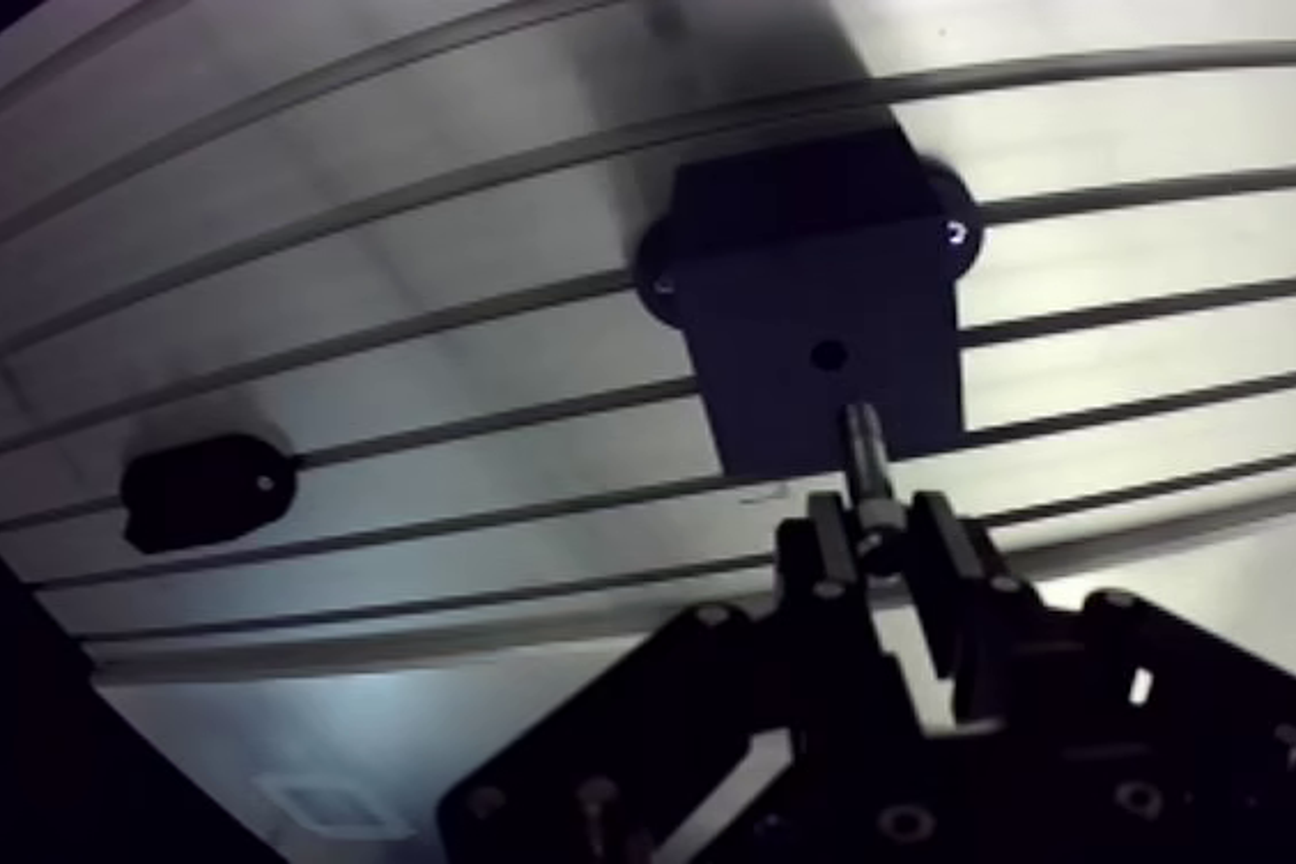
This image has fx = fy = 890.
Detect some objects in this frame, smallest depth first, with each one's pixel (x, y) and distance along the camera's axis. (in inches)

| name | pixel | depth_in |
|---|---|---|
| black block with hole | [803, 283] | 8.9 |
| black plastic part | [224, 488] | 13.6 |

